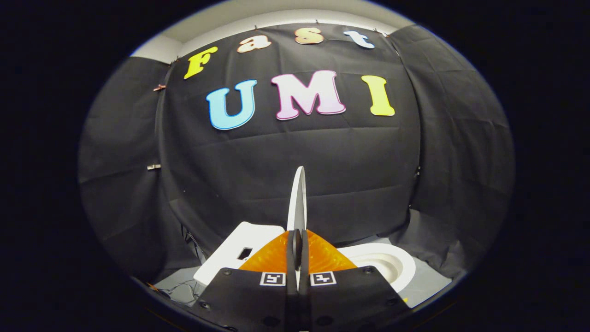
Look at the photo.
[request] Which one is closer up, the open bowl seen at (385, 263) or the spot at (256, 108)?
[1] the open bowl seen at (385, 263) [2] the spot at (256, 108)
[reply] 1
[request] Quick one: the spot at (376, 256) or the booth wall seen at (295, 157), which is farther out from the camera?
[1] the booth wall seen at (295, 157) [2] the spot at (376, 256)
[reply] 1
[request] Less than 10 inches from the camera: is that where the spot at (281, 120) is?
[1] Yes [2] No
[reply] 2
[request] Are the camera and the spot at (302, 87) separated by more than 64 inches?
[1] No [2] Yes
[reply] 1
